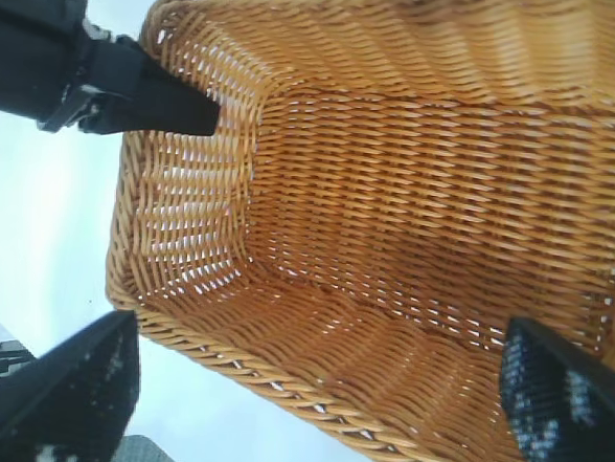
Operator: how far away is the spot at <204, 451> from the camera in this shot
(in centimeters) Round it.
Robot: 41 cm
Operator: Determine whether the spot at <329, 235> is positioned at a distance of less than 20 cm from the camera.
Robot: Nope
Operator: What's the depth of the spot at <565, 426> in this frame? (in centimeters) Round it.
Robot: 9 cm
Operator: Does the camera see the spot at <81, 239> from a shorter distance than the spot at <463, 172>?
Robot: Nope
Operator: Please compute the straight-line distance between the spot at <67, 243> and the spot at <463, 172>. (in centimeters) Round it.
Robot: 41 cm
